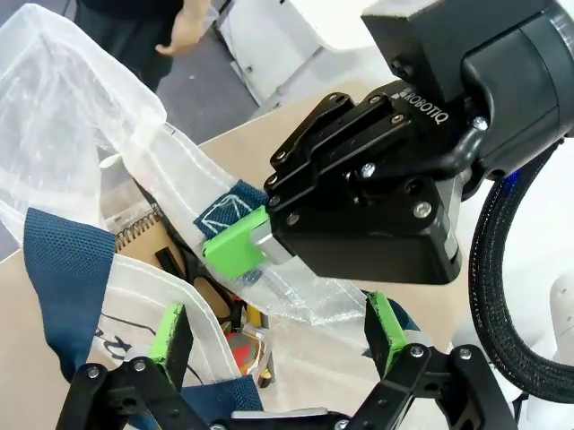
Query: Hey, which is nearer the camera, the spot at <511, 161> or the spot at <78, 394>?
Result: The spot at <78, 394>.
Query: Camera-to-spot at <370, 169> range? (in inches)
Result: About 4.7 inches.
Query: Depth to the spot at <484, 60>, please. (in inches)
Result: About 3.6 inches.
